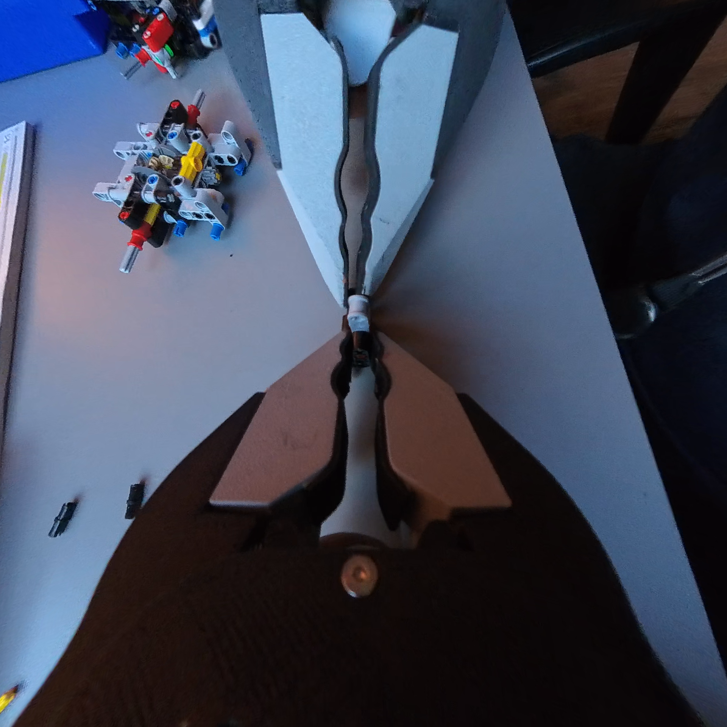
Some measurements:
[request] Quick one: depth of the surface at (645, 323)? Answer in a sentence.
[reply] The surface at (645, 323) appears at a camera distance of 169 millimetres.
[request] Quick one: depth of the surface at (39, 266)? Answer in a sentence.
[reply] The surface at (39, 266) appears at a camera distance of 206 millimetres.
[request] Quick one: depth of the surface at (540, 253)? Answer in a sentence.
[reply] The surface at (540, 253) appears at a camera distance of 151 millimetres.
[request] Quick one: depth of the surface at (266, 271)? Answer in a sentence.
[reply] The surface at (266, 271) appears at a camera distance of 176 millimetres.
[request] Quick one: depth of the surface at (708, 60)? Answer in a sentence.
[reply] The surface at (708, 60) appears at a camera distance of 910 millimetres.
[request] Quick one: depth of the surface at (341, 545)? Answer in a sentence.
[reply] The surface at (341, 545) appears at a camera distance of 136 millimetres.
